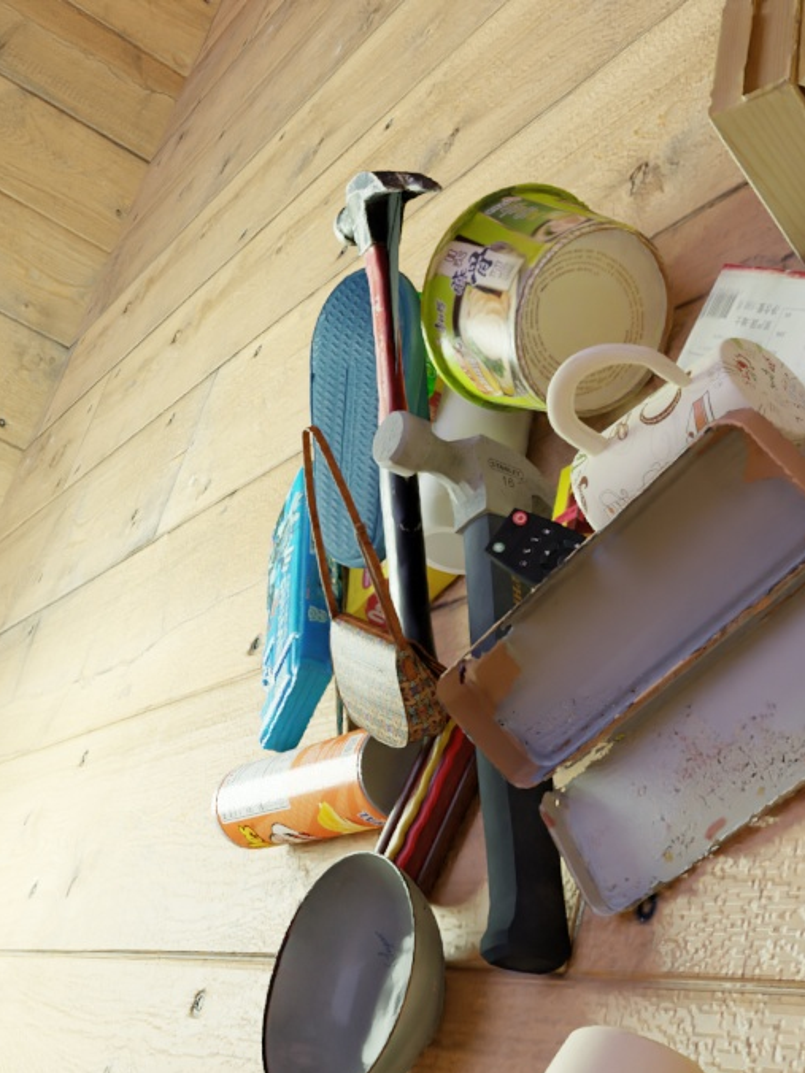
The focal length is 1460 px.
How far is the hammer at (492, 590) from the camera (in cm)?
79.0
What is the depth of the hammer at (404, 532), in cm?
90.9
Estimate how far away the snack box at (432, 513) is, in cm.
108.7
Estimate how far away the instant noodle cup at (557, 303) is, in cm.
90.7
